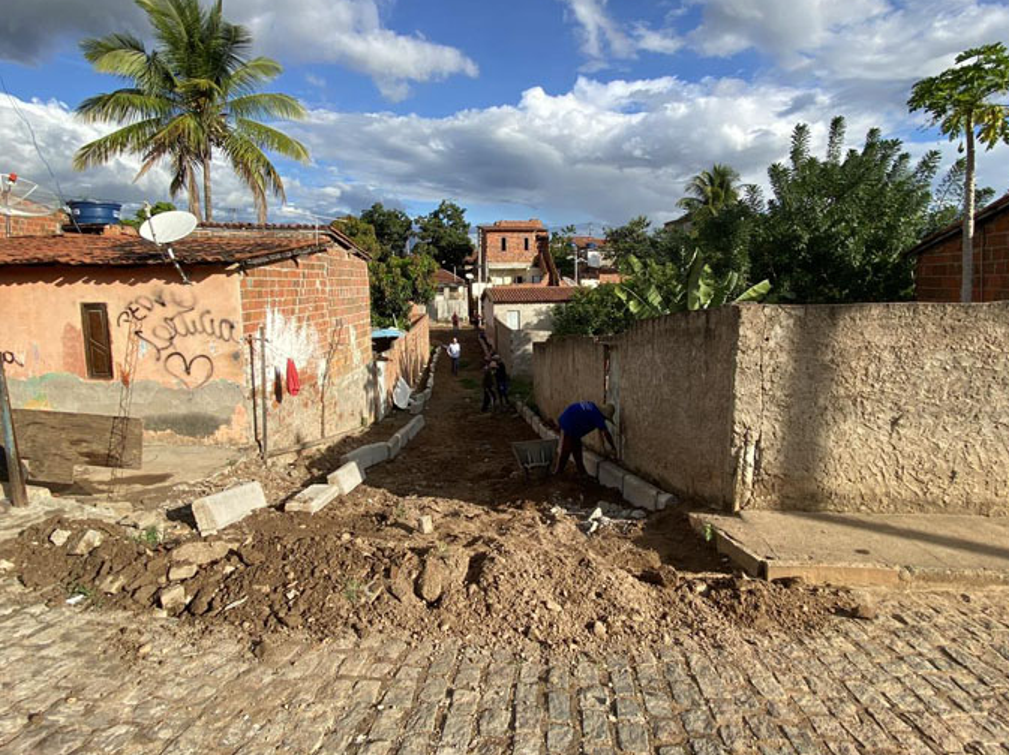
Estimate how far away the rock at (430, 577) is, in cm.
428.1
